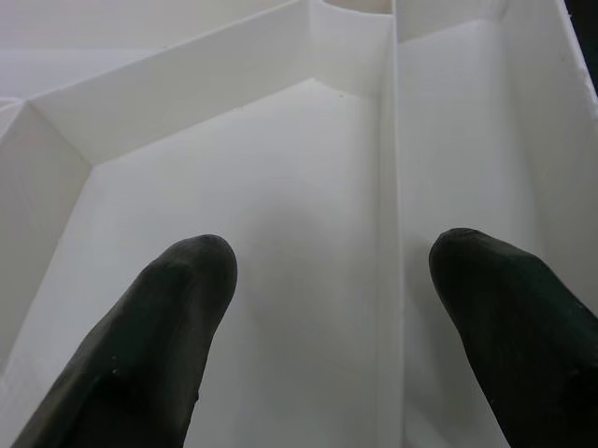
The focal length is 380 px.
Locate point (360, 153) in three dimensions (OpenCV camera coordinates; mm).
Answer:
(21, -24, 134)

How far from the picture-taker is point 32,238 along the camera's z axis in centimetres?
12.9

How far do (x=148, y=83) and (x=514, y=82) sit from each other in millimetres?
137

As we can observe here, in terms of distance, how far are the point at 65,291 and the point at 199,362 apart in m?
0.077

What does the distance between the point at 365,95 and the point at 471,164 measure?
0.048 metres

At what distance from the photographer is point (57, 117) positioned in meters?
0.141

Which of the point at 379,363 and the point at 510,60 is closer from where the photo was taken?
the point at 379,363

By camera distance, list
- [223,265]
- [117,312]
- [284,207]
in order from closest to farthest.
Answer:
[117,312] → [223,265] → [284,207]

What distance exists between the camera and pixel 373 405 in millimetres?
93

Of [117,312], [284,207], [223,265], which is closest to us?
[117,312]

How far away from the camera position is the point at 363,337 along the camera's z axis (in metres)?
0.102

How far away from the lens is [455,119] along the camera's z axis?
136 millimetres

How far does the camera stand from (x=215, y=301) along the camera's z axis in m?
0.083

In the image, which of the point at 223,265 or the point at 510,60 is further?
the point at 510,60

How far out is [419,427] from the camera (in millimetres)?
88

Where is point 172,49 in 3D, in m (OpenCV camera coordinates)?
(-0.047, -0.064, 0.142)

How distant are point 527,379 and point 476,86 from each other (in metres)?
0.116

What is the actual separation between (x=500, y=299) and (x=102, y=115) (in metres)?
0.144

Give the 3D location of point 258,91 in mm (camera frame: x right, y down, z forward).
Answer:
(-16, -52, 153)

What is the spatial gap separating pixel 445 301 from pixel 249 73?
0.111 meters

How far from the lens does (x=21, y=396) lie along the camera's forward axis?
0.112m

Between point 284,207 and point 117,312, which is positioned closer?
point 117,312

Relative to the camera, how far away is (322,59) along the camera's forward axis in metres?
0.148
